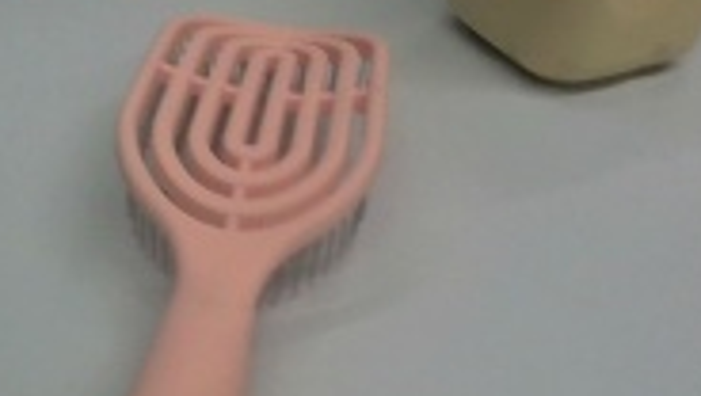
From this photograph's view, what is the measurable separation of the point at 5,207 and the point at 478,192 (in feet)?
0.486

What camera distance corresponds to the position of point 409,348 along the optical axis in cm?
21.6

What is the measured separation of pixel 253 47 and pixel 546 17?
0.360 feet

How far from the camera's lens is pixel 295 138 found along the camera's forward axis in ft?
0.759

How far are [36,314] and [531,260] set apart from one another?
0.141 metres

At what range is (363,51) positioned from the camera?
270 mm

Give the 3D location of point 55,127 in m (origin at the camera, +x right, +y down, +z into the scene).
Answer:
(-0.102, -0.024, 0.281)

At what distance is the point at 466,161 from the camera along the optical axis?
11.22 inches

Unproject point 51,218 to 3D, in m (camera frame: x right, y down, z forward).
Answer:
(-0.090, 0.006, 0.243)

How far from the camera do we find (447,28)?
14.24 inches

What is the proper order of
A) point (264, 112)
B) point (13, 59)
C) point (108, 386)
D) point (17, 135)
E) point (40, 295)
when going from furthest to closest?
point (13, 59) > point (17, 135) > point (264, 112) > point (40, 295) > point (108, 386)

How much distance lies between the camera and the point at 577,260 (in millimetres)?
250

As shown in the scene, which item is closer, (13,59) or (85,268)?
(85,268)

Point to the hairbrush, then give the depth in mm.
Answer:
[222, 325], 182 mm

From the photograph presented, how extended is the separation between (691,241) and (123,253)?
172 mm

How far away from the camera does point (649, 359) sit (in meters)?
0.221

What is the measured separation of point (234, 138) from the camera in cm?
22.8

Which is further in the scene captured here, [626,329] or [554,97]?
[554,97]
